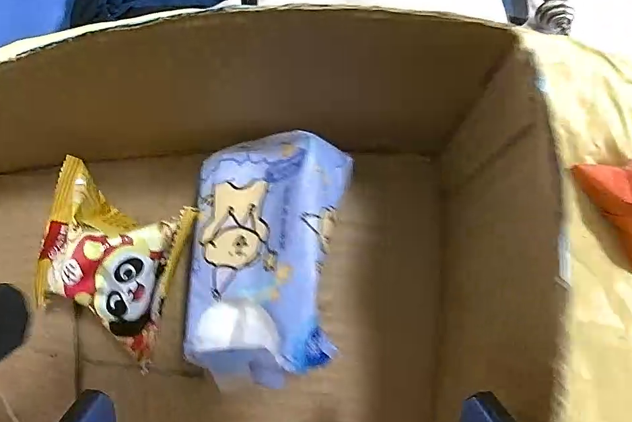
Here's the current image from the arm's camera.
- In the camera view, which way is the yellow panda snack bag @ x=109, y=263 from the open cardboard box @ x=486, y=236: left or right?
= left
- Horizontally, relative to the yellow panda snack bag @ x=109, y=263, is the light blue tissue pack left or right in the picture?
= right
